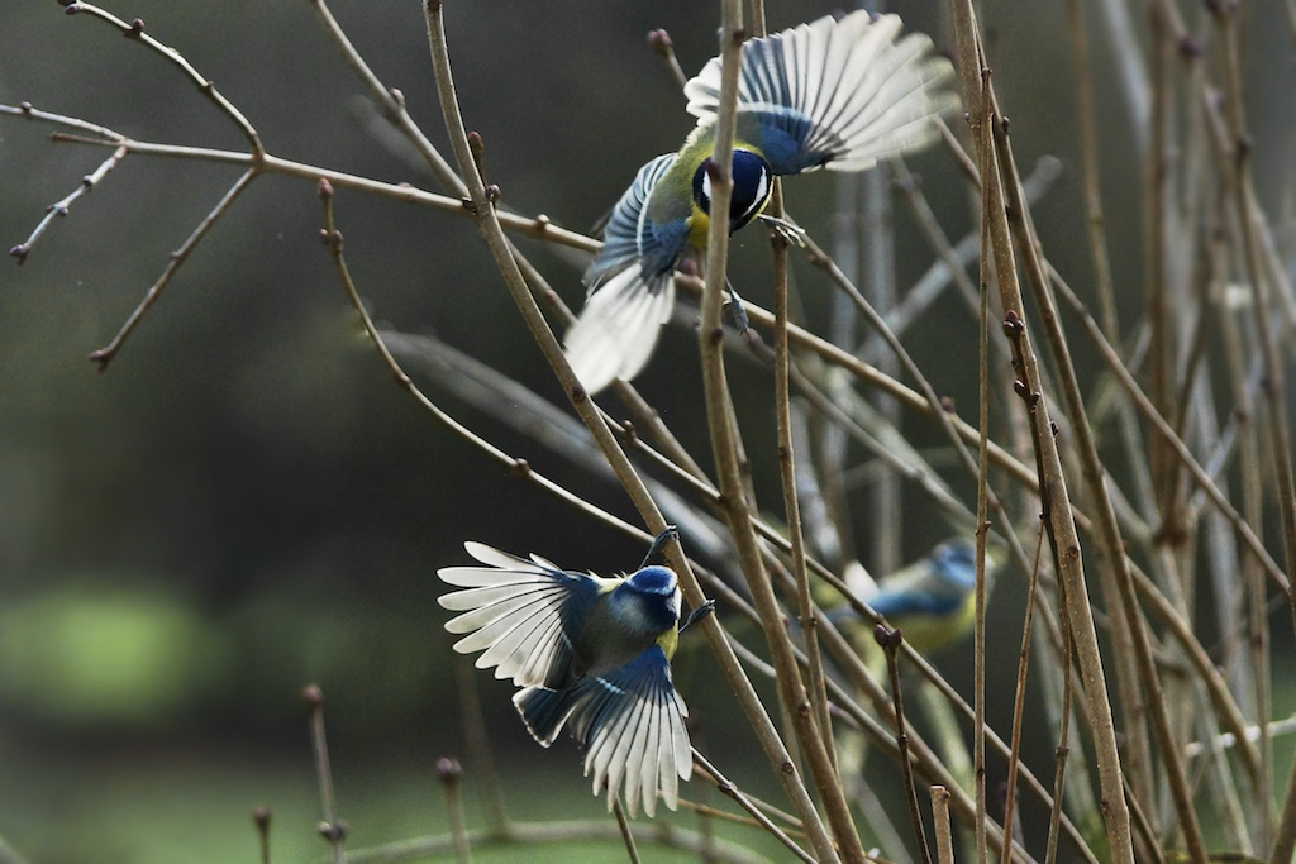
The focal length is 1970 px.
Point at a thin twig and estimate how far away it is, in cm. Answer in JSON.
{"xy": [172, 270], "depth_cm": 67.3}
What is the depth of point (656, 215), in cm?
58.2
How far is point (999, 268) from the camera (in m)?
0.580
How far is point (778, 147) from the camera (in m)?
0.574
